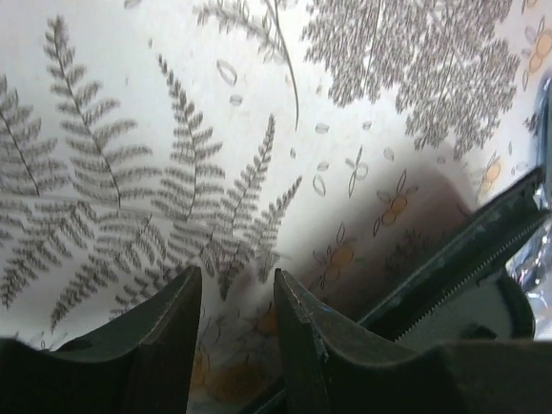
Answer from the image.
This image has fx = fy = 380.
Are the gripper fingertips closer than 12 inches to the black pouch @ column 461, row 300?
Yes
